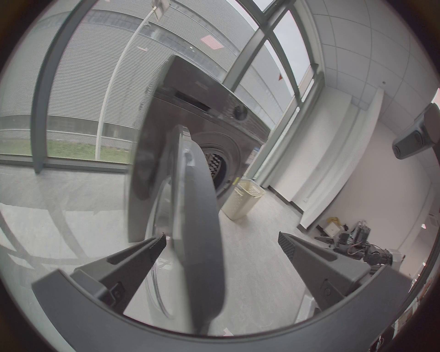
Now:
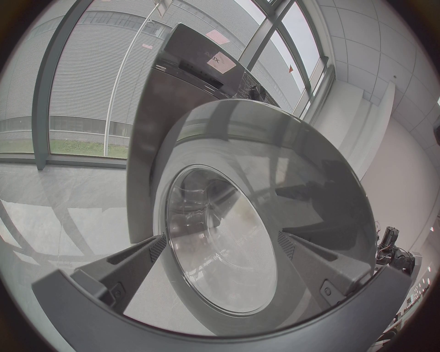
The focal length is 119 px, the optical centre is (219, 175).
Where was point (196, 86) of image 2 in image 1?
[188, 110]
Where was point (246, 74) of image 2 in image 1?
[230, 96]
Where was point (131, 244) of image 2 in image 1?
[130, 244]
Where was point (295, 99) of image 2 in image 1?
[285, 103]
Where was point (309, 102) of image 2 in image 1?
[297, 107]
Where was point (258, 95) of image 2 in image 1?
[240, 114]
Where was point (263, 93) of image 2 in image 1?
[245, 112]
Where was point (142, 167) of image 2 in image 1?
[143, 176]
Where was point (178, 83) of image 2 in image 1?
[173, 109]
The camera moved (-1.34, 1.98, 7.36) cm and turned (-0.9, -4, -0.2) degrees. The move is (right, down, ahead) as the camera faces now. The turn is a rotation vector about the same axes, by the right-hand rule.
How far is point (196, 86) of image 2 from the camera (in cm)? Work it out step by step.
Match in image 1: (188, 110)
Lens distortion: too large to triangulate
Estimated depth: about 23.2 cm
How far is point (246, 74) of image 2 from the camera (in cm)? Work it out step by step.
Match in image 1: (230, 96)
Lens distortion: too large to triangulate
Estimated depth: about 26.7 cm
